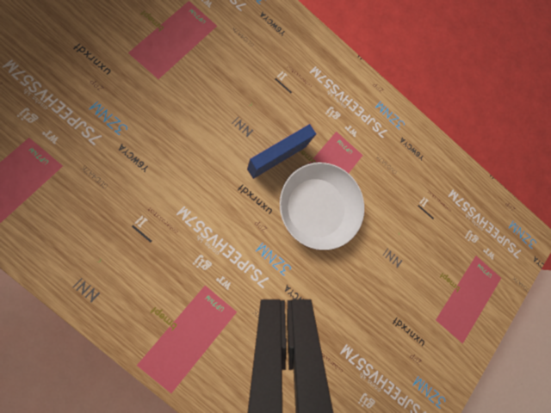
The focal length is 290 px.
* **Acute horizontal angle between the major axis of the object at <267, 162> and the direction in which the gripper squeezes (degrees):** 33
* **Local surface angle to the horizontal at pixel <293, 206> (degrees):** 1
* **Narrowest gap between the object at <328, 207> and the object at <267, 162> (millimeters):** 23
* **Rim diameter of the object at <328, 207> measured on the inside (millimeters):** 106
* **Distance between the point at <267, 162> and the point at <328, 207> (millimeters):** 107
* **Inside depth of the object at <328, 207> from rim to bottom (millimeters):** 25
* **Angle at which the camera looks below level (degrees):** 78
